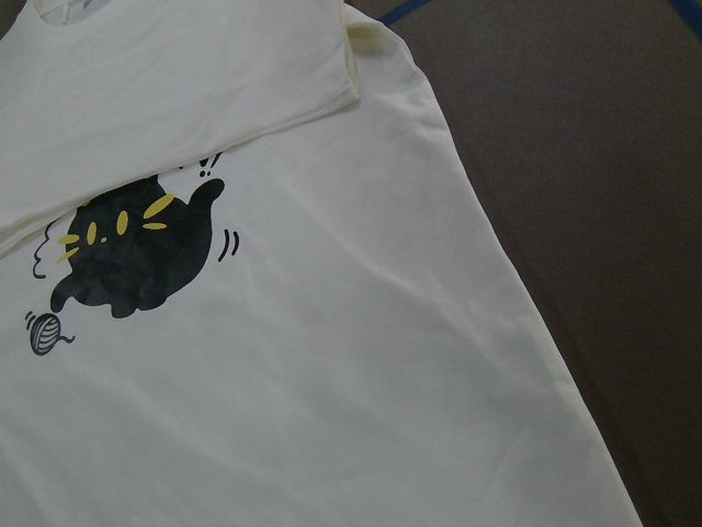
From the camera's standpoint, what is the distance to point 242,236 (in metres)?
0.326

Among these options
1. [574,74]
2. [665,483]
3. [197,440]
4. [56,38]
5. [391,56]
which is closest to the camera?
[665,483]

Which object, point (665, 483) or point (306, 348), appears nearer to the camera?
point (665, 483)

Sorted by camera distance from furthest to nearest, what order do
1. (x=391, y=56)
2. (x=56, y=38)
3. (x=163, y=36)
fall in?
(x=56, y=38) → (x=163, y=36) → (x=391, y=56)

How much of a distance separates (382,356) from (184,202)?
0.611 ft

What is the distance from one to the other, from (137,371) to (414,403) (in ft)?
0.606

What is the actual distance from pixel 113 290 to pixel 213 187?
10.2 centimetres

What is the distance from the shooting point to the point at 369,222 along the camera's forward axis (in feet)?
0.964

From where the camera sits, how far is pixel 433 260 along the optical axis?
0.271 metres

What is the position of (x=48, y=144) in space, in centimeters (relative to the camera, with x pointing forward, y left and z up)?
(44.1, 26.4, 10.2)

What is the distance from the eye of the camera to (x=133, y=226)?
1.217 ft

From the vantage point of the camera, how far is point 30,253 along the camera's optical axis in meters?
0.408

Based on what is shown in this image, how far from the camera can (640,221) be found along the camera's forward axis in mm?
238

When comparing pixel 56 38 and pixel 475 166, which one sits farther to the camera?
pixel 56 38

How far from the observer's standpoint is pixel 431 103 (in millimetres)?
302

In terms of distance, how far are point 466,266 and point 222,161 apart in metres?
0.191

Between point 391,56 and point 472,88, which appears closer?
point 472,88

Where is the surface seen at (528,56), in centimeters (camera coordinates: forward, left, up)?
(28.6, -9.9, 11.6)

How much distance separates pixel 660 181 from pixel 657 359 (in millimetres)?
84

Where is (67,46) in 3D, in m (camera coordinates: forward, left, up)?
(0.482, 0.272, 0.205)

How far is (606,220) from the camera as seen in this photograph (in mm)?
244

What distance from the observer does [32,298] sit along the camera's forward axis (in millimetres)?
390

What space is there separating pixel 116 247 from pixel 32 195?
11.9 centimetres
